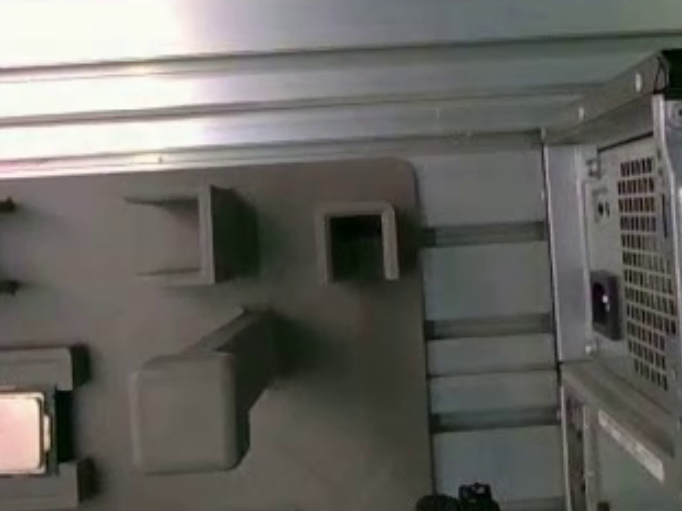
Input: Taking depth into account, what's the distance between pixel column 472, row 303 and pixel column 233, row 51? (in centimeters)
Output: approx 15 cm
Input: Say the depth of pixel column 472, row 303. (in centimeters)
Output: The camera is 38 cm from pixel column 472, row 303.
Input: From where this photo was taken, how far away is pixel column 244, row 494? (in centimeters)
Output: Approximately 38 cm.
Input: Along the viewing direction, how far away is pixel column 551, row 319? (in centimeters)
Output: Close to 38 cm.
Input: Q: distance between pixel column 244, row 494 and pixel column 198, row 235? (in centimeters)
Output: Close to 11 cm.
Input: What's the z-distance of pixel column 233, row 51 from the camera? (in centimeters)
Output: Close to 38 cm.
